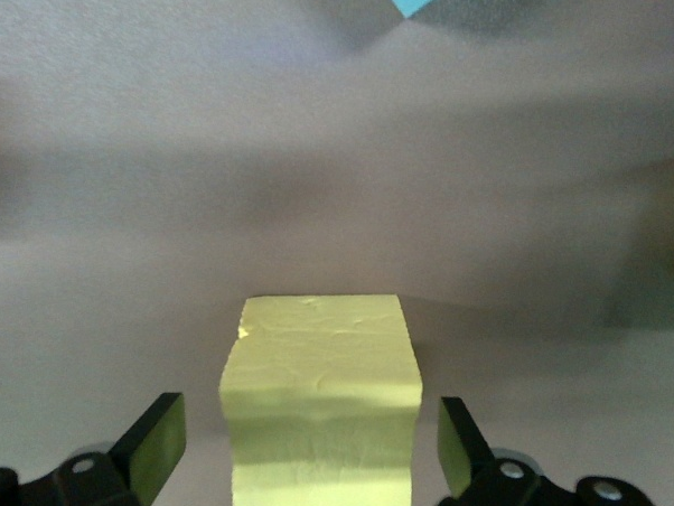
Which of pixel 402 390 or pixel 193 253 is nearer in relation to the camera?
pixel 402 390

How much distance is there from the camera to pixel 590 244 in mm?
171

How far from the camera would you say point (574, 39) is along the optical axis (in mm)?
143

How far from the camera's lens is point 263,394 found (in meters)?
0.124

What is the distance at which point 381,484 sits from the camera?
135mm

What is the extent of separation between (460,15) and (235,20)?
0.073m

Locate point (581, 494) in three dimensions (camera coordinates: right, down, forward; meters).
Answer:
(0.055, 0.054, 0.096)

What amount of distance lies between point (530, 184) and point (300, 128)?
0.287 feet

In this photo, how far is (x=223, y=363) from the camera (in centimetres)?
19.1

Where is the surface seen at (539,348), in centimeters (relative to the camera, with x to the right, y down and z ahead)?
(8.9, 4.2, 18.9)

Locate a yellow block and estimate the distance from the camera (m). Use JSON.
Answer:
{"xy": [319, 397], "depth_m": 0.124}

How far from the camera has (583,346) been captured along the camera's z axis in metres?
0.189

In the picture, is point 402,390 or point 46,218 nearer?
point 402,390

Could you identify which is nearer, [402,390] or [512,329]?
[402,390]

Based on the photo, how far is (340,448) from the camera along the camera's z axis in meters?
0.130

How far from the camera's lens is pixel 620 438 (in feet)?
0.685

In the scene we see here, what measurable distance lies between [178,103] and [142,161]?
0.084 ft

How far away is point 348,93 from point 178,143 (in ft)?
0.208
